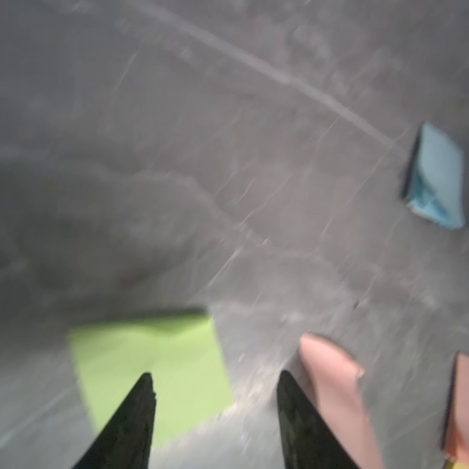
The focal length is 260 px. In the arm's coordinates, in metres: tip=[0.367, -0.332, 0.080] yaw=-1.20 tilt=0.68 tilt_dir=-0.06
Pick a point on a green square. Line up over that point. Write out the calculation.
Green square: pixel (171, 347)
Going straight down, the gripper lands at: (188, 344)
Offset right in the image ≈ -0.009 m
Offset up in the image ≈ -0.002 m
Image right, in the arm's axes = (cos(yaw), sin(yaw)) = (cos(-1.20), sin(-1.20)) = (0.362, -0.932)
Image up, in the arm's axes = (-sin(yaw), cos(yaw)) = (0.932, 0.362)
Move = offset right · image right + offset up · image up = -0.009 · (0.362, -0.932) + (-0.002) · (0.932, 0.362) = (-0.005, 0.008) m
Goal = tip + move = (0.367, -0.332) + (-0.005, 0.008) = (0.362, -0.324) m
Length of the move = √((-0.005)² + 0.008²) = 0.009 m
Lined up already (within 0.02 m)? 0.009 < 0.02, so yes
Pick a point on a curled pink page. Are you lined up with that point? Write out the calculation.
Curled pink page: pixel (335, 372)
Going straight down, the gripper lands at: (188, 344)
Offset right in the image ≈ 0.101 m
Offset up in the image ≈ -0.025 m
Image right, in the arm's axes = (cos(yaw), sin(yaw)) = (cos(-1.20), sin(-1.20)) = (0.362, -0.932)
Image up, in the arm's axes = (-sin(yaw), cos(yaw)) = (0.932, 0.362)
Move = offset right · image right + offset up · image up = 0.101 · (0.362, -0.932) + (-0.025) · (0.932, 0.362) = (0.013, -0.103) m
Goal = tip + move = (0.367, -0.332) + (0.013, -0.103) = (0.380, -0.435) m
Length of the move = √(0.013² + (-0.103)²) = 0.104 m
Lined up (within 0.02 m)? 0.104 ≥ 0.02, so no
